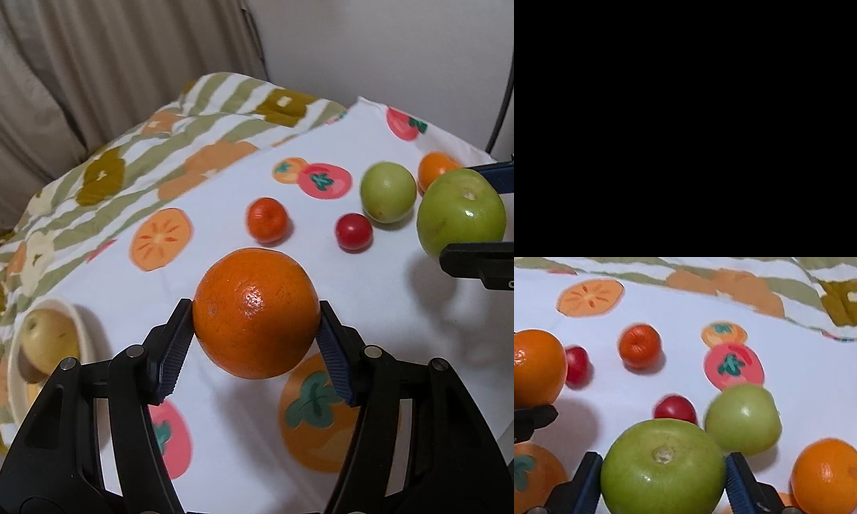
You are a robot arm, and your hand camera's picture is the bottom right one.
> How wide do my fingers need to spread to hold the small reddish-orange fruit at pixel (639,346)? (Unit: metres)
Best guess: 0.038 m.
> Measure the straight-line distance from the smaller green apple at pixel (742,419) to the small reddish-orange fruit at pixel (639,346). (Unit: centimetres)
11.0 cm
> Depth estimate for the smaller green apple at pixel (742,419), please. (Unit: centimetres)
About 17.6 cm from the camera.
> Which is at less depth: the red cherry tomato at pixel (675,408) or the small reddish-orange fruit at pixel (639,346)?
The red cherry tomato, by the look of it.
